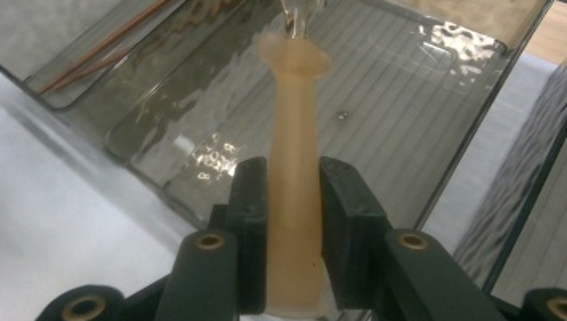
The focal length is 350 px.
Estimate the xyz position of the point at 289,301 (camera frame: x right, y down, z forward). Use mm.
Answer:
(1, 31, 77)

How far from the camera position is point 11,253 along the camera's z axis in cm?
23.1

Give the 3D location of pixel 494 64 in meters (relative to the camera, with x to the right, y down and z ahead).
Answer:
(0.163, -0.074, 0.278)

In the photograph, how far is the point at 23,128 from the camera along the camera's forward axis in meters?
0.280

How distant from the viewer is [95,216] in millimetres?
241

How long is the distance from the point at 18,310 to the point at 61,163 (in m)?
0.107

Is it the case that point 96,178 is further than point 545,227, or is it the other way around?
point 96,178

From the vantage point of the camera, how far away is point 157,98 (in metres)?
0.196

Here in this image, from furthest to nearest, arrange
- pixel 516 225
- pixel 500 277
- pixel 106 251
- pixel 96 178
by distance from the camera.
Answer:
pixel 96 178 → pixel 106 251 → pixel 500 277 → pixel 516 225

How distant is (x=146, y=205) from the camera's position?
0.796 ft

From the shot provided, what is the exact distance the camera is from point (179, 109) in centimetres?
21.8

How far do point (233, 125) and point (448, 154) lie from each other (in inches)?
6.08

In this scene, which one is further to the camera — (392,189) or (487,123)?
(487,123)

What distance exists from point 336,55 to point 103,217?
222 mm

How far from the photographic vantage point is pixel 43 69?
30.8 cm

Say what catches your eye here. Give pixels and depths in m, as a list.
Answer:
- pale-handled utensil [293, 178]: 0.081 m

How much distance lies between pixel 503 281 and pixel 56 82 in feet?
1.210

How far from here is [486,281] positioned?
5.10 inches
